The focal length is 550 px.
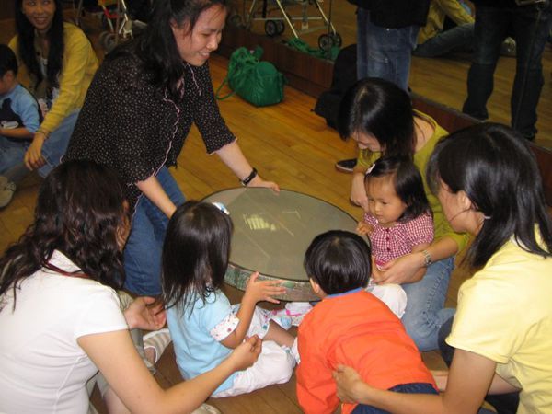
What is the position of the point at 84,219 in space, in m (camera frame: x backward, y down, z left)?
(-1.25, 0.03, 0.43)

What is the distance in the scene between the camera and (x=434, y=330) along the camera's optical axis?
77.9 inches

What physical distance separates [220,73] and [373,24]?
2.09m

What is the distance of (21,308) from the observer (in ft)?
3.88

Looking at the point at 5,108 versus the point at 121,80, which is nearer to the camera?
the point at 121,80

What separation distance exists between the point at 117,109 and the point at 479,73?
7.62ft

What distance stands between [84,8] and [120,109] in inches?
184

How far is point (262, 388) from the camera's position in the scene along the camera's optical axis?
190 centimetres

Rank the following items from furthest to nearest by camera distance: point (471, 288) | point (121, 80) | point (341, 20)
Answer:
1. point (341, 20)
2. point (121, 80)
3. point (471, 288)

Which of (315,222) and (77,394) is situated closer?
(77,394)

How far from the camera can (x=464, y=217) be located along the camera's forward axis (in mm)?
1258

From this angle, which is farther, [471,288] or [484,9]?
[484,9]

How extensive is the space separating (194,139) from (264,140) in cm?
46

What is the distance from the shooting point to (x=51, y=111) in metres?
2.76

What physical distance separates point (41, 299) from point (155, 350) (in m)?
0.86

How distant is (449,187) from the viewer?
1.25 m

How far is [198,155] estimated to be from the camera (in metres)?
3.44

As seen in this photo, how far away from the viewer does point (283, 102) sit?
421 cm

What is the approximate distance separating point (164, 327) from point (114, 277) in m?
0.80

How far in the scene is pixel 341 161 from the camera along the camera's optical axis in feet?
10.9

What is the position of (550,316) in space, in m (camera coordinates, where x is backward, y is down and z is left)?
(-1.13, 0.23, -0.56)

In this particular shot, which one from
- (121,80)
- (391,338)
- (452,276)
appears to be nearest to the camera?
(391,338)

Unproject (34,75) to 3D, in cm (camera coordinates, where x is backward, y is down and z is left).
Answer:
(-295, -70, 129)
